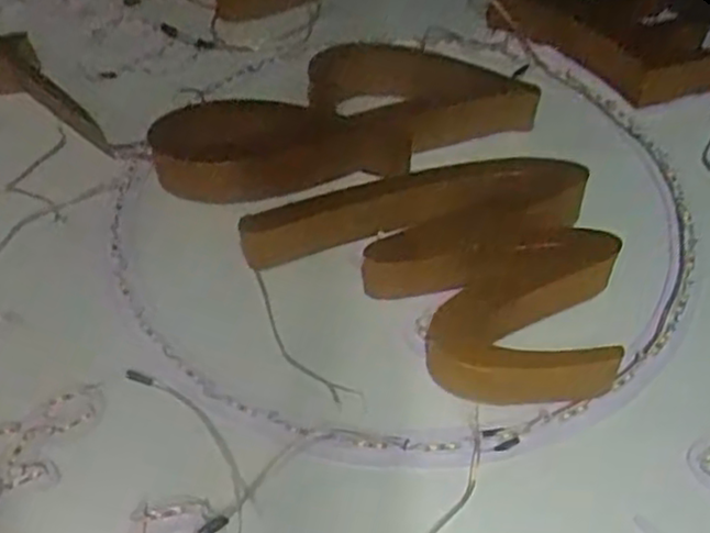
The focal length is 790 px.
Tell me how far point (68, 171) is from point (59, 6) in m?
0.276

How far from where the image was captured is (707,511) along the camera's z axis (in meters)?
0.505

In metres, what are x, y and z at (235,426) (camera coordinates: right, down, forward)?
(-0.082, 0.111, 0.541)

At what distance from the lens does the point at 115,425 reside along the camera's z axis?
54.0cm

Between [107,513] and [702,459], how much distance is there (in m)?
0.393

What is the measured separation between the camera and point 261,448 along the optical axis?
0.531 meters

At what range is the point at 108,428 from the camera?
21.19 inches

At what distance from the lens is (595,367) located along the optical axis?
0.533 metres

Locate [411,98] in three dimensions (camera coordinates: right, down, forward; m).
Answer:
(0.053, -0.157, 0.739)

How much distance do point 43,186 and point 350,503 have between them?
1.381 feet

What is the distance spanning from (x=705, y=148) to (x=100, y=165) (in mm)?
556

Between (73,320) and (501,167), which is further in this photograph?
(501,167)

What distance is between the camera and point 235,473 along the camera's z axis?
0.516m

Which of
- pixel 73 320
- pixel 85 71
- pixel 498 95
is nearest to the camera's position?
pixel 73 320

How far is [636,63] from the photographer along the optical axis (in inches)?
31.00

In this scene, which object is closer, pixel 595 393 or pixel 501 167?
pixel 595 393

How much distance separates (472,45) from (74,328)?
1.744 feet

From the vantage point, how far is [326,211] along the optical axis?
62.9 cm

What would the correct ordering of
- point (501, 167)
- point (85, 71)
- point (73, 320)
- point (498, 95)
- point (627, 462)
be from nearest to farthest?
point (627, 462), point (73, 320), point (501, 167), point (498, 95), point (85, 71)

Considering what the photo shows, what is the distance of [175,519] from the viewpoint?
49.2 cm

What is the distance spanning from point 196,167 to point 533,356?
33.5 cm

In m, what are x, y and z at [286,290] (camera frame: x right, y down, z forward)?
(-0.055, 0.019, 0.627)
